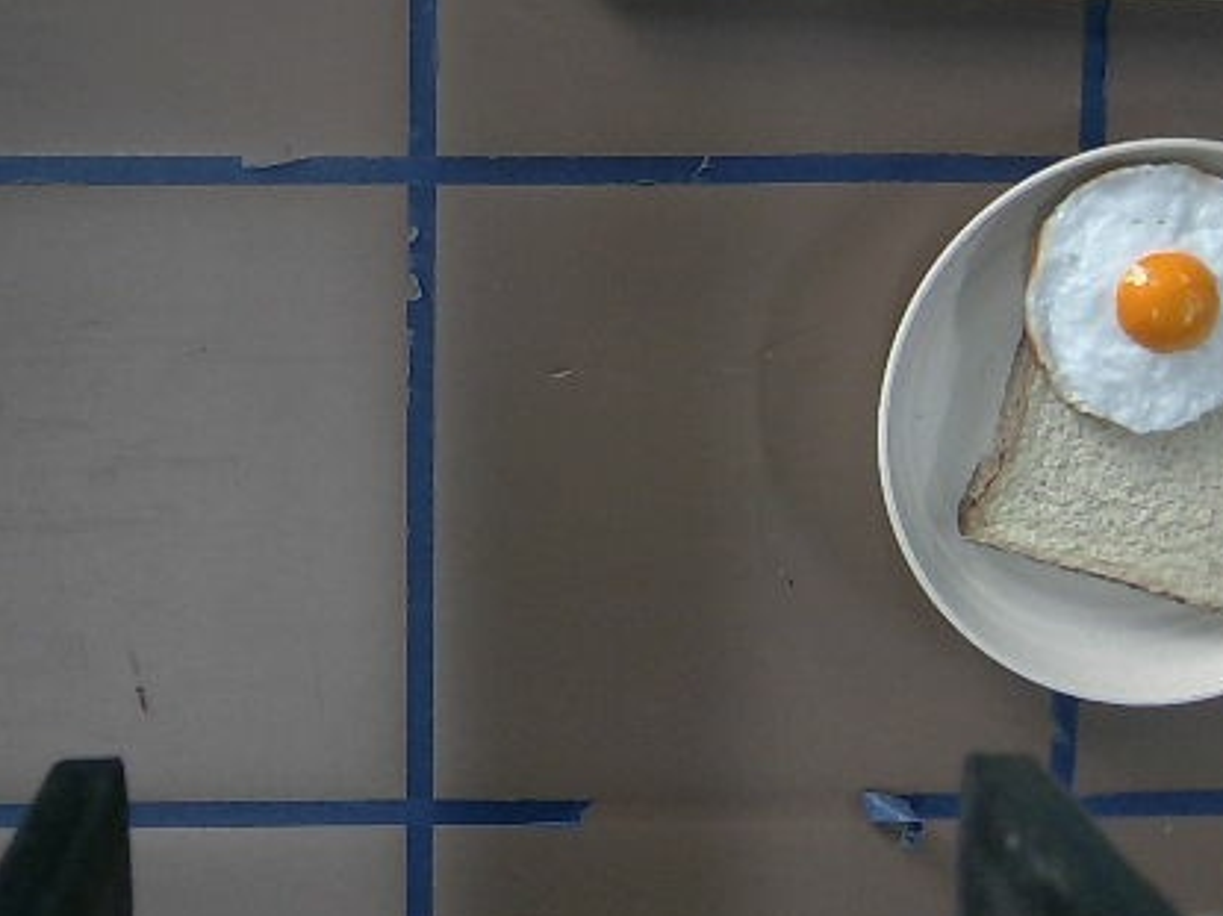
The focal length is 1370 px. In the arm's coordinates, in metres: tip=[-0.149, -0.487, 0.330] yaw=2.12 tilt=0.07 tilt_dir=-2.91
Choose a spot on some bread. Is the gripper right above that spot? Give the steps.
Bread: pixel (1174, 516)
Going straight down, the gripper lands at: (448, 420)
Gap right in the picture ~ 0.255 m
Gap up in the picture ~ -0.038 m
Picture right, in the arm's axes = (cos(yaw), sin(yaw)) = (cos(2.12), sin(2.12)) = (-0.522, 0.853)
Picture up, in the arm's axes = (-sin(yaw), cos(yaw)) = (-0.853, -0.522)
Move = gap right * picture right + gap up * picture up = 0.255 * (-0.522, 0.853) + (-0.038) * (-0.853, -0.522) = (-0.101, 0.237) m
New position = tip + move = (-0.149, -0.487) + (-0.101, 0.237) = (-0.250, -0.250) m
Distance to move = sqrt((-0.101)**2 + 0.237**2) = 0.258 m
Lined up (within 0.02 m)? 0.258 >= 0.02, so no
